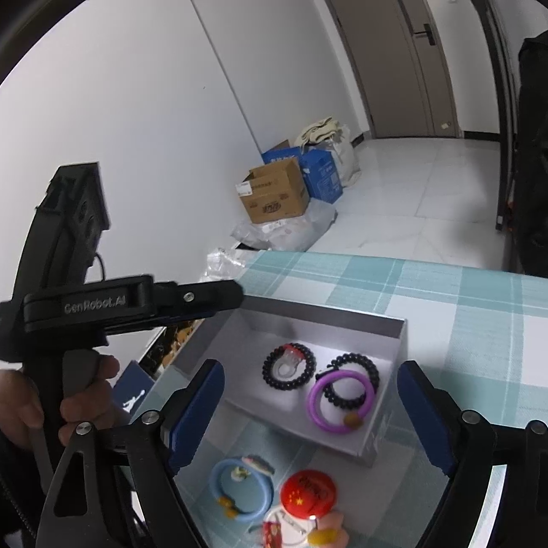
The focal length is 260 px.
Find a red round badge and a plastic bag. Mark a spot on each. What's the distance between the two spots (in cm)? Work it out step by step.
Red round badge: at (308, 493), depth: about 14.7 cm
Plastic bag: at (296, 232), depth: about 105.1 cm
Offset across the image: about 39.6 cm
Depth offset = 105.1 - 14.7 = 90.4 cm
Distance = sqrt(offset across the image^2 + depth offset^2) = sqrt(39.6^2 + 90.4^2) = 98.7 cm
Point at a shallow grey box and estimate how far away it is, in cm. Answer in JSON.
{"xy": [240, 337], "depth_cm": 28.0}
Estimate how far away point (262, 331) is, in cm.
28.4
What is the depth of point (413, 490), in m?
0.132
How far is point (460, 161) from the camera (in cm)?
135.8
